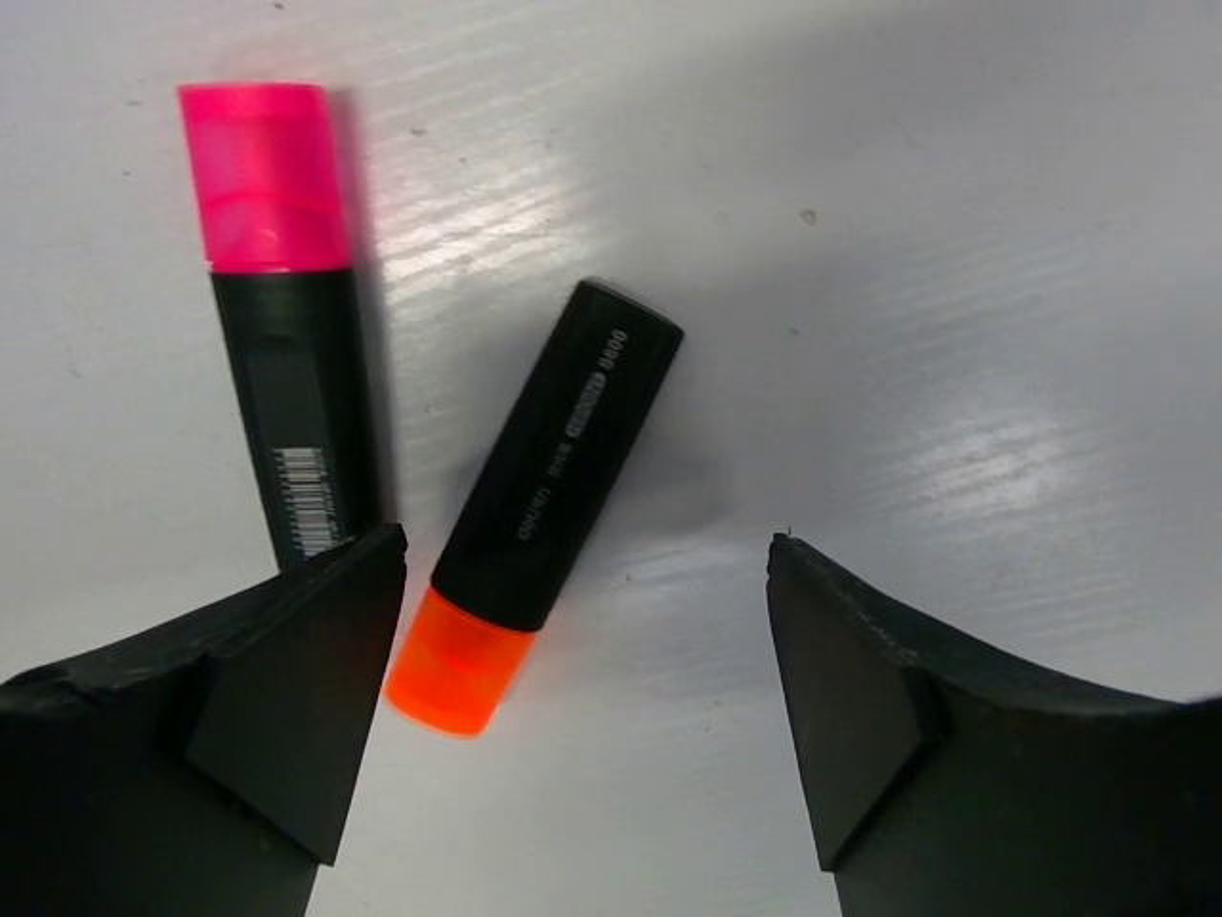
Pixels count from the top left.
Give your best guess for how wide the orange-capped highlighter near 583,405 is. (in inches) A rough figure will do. The orange-capped highlighter near 583,405: about 1 in.
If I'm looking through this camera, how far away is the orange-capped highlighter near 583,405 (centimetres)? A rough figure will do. Roughly 15 cm.
